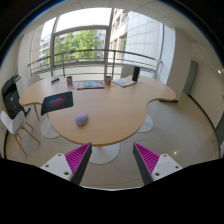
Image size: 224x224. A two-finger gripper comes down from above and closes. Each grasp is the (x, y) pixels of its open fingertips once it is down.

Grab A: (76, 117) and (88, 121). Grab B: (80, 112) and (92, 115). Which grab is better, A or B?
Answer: A

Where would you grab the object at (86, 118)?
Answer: [[75, 120], [89, 117]]

